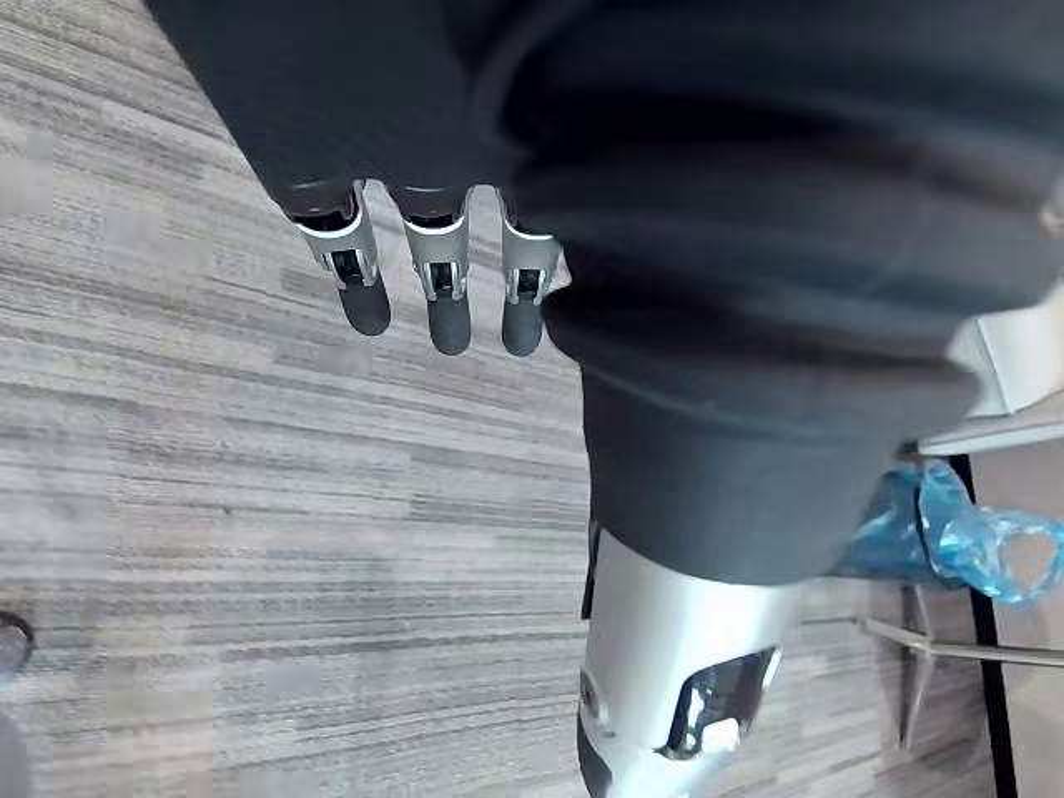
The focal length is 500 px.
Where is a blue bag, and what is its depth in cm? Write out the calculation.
Pixel: (956, 532)
Edge pixels: (945, 585), (963, 482)
Size in the image = sqrt((963 - 945)**2 + (585 - 482)**2) = 105 px
Actual size ~ 19.1 cm
Distance = focal length * actual size / size in the image = 500 * 19.1 / 105 = 91.0 cm
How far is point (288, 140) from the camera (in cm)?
8.5
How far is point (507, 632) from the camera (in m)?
0.629
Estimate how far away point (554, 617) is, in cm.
66.3
